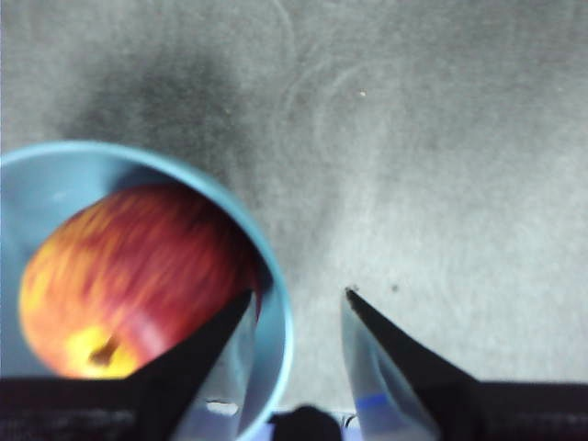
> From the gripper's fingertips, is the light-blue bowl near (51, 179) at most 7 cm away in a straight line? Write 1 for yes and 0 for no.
0
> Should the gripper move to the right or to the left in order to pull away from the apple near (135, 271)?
right
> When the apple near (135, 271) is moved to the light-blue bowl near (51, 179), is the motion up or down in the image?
up
